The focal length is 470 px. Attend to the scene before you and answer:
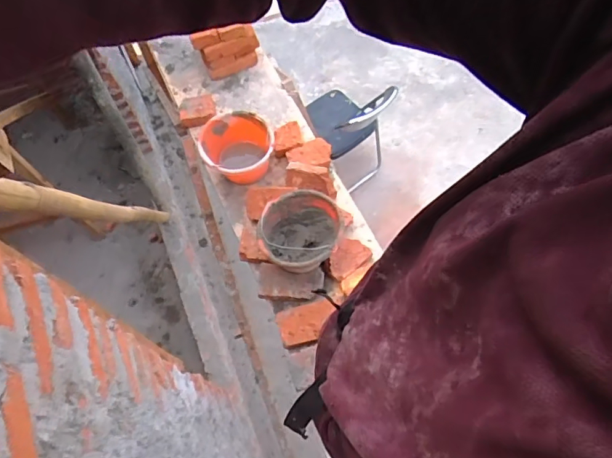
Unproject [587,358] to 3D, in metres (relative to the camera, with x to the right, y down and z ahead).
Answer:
(0.099, 0.046, 0.168)

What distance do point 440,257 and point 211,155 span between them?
1.509 meters

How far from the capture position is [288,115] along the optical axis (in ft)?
5.725

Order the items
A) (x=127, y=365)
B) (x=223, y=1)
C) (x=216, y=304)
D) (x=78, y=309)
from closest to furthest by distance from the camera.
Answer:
(x=223, y=1) < (x=78, y=309) < (x=127, y=365) < (x=216, y=304)

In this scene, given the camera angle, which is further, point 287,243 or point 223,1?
point 287,243

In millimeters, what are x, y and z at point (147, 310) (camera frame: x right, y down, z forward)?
(-894, 458, 2650)

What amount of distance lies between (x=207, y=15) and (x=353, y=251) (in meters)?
1.235

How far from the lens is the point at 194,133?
1702 mm

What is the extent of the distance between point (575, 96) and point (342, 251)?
127.9 centimetres

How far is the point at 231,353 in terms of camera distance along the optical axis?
8.178 feet

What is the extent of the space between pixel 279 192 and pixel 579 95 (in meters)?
1.333

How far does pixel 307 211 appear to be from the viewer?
1409 millimetres

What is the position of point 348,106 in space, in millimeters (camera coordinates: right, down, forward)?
(237, -693, 2660)

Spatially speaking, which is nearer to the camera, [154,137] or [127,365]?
[127,365]

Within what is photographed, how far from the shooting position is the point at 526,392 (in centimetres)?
18.6

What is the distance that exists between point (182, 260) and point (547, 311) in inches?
100.65

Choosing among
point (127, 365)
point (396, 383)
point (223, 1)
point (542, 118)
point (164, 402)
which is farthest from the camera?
point (164, 402)

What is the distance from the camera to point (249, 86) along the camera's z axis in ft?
5.813

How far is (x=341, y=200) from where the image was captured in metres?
1.598

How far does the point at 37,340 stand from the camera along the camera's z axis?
58.0cm

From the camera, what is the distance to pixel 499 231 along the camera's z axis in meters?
0.215

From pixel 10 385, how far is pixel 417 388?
442mm

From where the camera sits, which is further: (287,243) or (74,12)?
(287,243)
